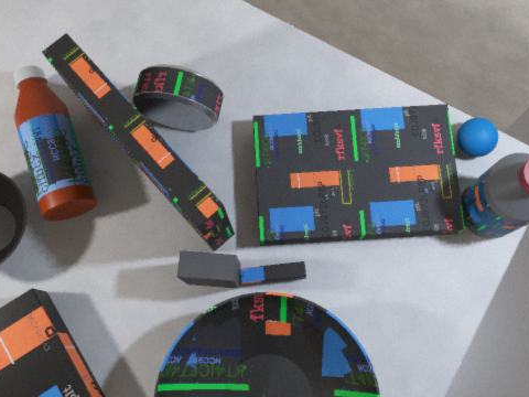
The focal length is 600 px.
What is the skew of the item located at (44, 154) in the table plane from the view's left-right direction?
69 deg.
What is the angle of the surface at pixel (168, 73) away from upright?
84 deg.
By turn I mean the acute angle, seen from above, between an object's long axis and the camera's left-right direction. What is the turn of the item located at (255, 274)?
6 deg.
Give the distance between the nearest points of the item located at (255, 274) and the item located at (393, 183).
2.0 centimetres.
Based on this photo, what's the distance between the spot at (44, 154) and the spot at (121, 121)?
12.1 centimetres.
